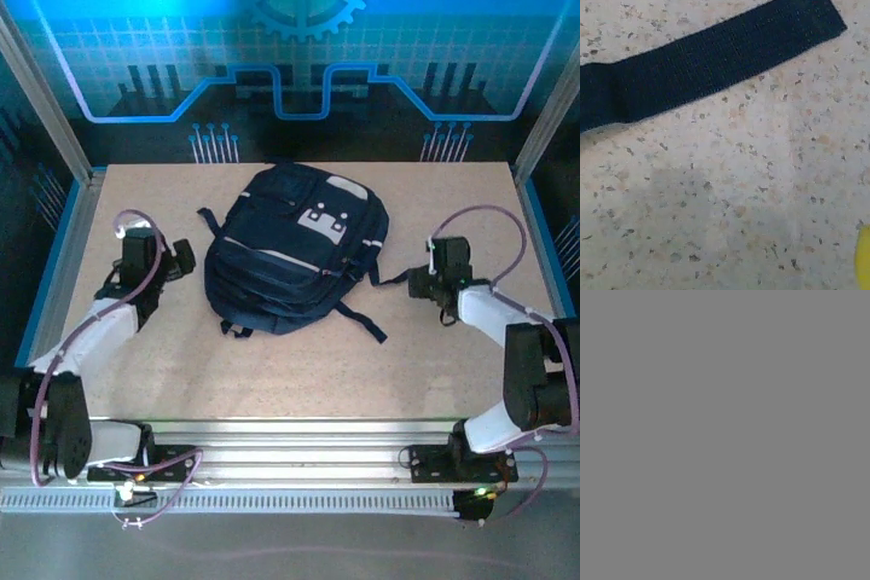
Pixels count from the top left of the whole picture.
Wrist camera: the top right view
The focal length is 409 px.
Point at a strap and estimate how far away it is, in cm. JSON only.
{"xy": [684, 66], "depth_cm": 15.4}
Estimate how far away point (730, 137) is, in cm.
15.0
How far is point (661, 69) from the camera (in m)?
0.15
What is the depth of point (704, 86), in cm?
15.3
